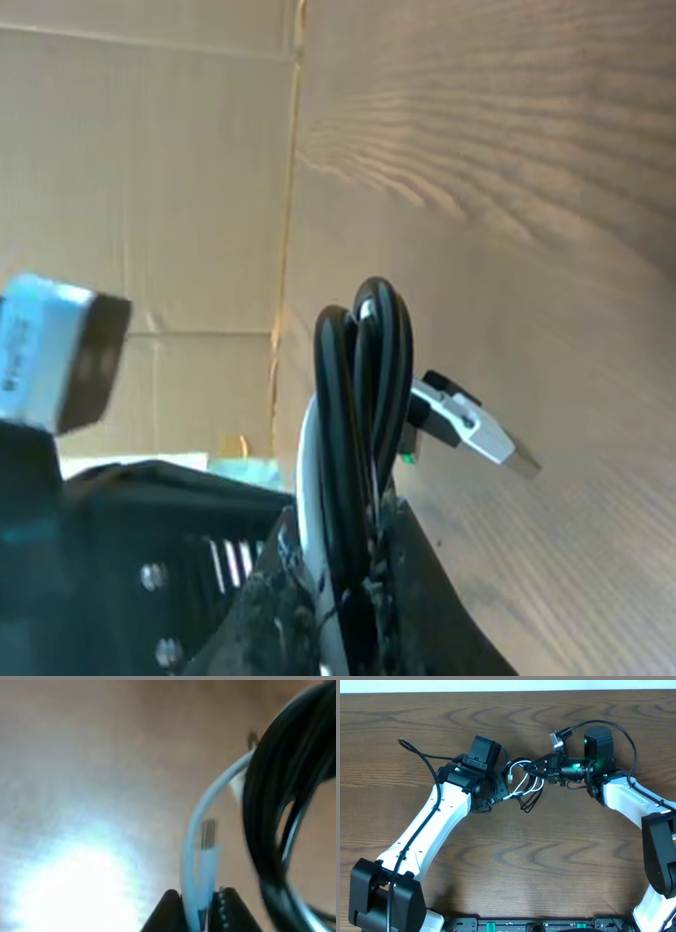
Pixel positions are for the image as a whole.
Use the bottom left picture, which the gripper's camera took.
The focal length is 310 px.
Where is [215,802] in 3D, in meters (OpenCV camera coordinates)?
(0.033, -0.002, 0.214)

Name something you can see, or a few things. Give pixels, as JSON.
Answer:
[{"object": "white cable", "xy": [204, 830]}, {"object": "black cable", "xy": [296, 787]}]

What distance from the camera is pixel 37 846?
0.20m

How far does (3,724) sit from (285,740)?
0.16 meters

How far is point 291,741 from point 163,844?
0.14m

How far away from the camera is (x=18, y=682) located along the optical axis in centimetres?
17.6

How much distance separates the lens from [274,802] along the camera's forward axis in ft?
0.28

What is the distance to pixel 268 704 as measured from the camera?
0.20 m

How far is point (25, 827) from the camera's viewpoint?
0.654 feet

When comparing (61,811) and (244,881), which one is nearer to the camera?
(61,811)

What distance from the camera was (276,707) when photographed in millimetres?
201

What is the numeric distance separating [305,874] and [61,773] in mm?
196

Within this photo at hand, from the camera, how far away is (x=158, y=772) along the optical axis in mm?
202

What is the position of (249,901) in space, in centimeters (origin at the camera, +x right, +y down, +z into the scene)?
(6.5, 7.5, 24.2)

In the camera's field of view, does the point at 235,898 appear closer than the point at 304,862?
Yes

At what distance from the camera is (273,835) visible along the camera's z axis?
0.283 feet

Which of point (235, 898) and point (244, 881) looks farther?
point (244, 881)

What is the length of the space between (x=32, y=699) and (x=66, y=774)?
45 millimetres
